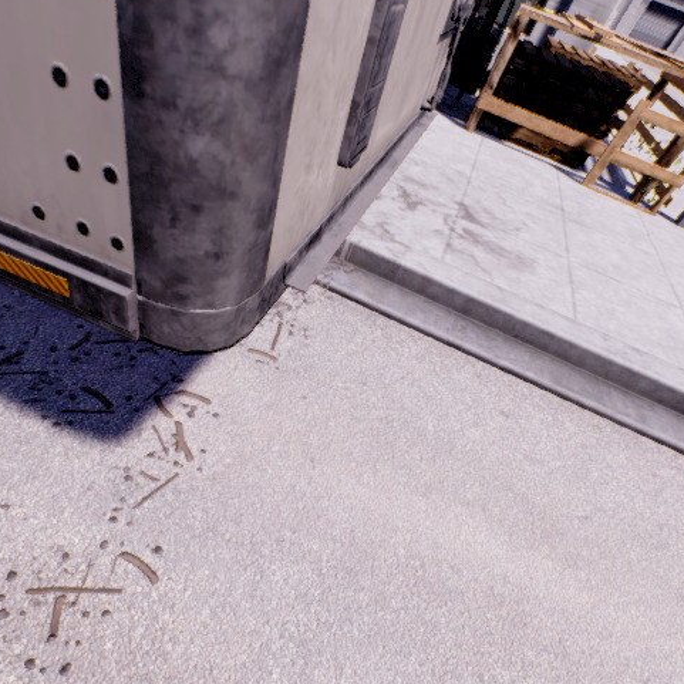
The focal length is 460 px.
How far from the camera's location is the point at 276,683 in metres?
1.70

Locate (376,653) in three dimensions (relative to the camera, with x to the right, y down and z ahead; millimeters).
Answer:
(142, 1348, 1902)

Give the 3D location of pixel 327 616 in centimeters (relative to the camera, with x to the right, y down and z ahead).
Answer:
(-7, 122, 194)

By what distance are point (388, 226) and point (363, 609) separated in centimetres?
323

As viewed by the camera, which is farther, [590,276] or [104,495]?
[590,276]

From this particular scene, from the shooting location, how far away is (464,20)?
7.27 ft

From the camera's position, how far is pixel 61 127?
68 cm

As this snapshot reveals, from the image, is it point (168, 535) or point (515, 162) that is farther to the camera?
point (515, 162)

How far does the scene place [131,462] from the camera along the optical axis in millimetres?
2154

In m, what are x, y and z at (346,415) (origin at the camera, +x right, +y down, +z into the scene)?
(0.02, 0.47, 2.83)

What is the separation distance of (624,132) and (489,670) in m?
7.23

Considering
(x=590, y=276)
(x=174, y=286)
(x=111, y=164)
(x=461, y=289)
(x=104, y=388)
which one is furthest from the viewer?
(x=590, y=276)

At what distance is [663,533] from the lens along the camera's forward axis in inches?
116

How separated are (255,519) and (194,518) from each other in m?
0.29

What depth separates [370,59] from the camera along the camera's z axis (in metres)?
1.01

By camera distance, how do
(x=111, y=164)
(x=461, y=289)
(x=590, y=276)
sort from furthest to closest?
(x=590, y=276)
(x=461, y=289)
(x=111, y=164)

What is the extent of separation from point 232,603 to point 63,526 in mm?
805

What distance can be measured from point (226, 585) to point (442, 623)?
102cm

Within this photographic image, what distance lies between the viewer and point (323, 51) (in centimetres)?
78

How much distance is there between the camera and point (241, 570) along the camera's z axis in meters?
1.96

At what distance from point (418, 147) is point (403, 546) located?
5419 millimetres

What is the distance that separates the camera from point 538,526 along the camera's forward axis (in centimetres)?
268

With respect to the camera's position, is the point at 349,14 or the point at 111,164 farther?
the point at 349,14
